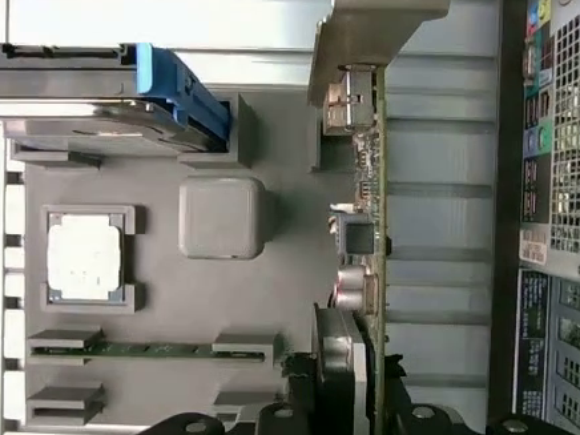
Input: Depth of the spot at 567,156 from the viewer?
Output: Approx. 0.246 m
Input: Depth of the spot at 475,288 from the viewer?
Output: Approx. 0.318 m
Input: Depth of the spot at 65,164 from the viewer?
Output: Approx. 0.313 m
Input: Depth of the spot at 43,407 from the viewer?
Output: Approx. 0.315 m
